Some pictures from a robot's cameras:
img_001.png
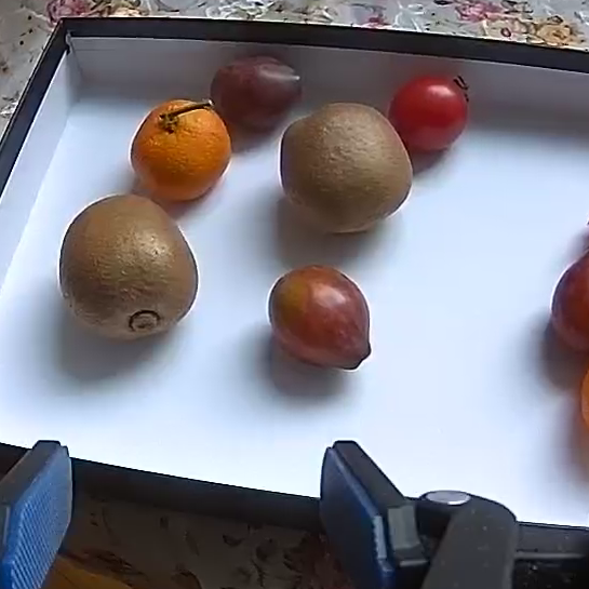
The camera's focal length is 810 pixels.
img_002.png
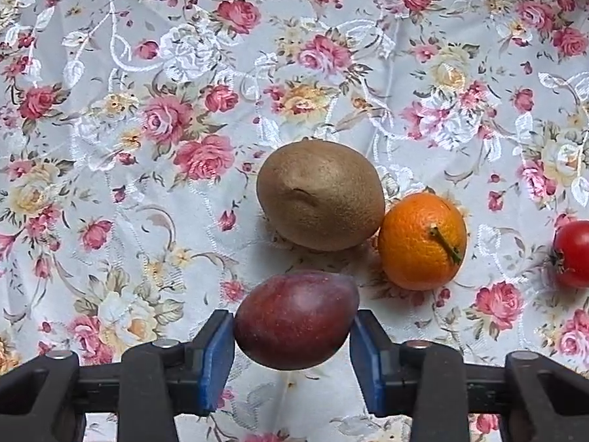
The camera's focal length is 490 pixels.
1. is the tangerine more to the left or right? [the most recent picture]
Right
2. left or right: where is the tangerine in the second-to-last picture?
Left
